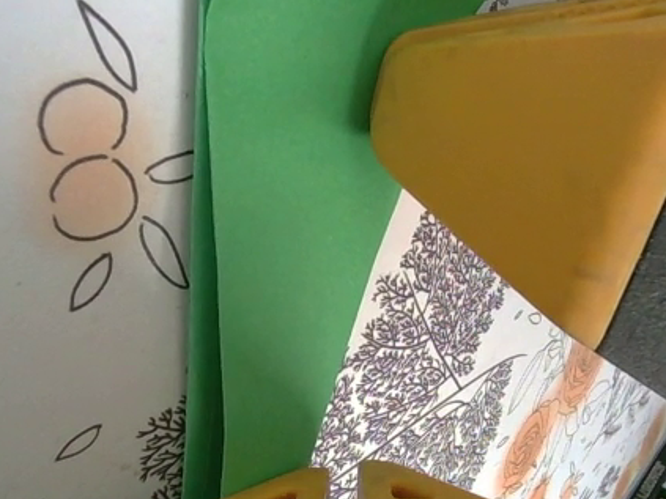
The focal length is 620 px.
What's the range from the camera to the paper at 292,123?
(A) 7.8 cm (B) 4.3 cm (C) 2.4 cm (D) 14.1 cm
A
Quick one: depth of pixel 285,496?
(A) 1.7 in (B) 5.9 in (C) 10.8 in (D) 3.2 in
D
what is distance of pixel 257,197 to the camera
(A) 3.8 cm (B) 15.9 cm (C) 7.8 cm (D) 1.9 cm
C
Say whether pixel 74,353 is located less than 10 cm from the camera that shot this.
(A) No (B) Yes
B
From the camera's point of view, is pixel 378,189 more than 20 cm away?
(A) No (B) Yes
A
